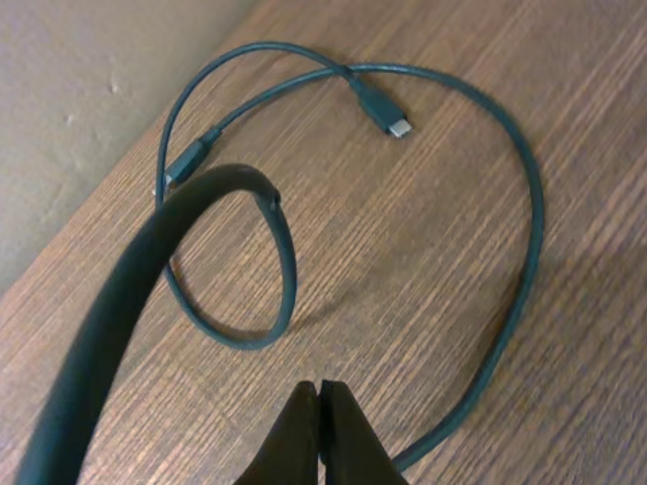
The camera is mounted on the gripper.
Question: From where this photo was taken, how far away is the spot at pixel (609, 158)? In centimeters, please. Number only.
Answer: 15.3

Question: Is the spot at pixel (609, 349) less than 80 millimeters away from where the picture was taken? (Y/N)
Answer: N

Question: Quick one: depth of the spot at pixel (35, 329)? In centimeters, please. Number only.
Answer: 24.6

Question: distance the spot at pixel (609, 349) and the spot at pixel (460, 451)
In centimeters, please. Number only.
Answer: 5.3

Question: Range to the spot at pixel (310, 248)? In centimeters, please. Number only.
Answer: 19.0

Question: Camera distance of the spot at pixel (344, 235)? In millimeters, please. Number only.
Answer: 186

